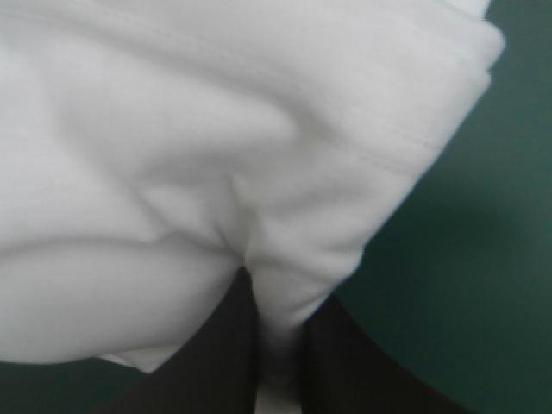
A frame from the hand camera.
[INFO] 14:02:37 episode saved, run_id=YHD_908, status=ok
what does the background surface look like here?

It's a plain, dark green surface.

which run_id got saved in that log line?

The saved run_id is YHD_908.

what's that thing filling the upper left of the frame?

white cloth

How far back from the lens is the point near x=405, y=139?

8.2 centimeters.

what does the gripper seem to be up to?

gripping or handling fabric

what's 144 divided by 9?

16

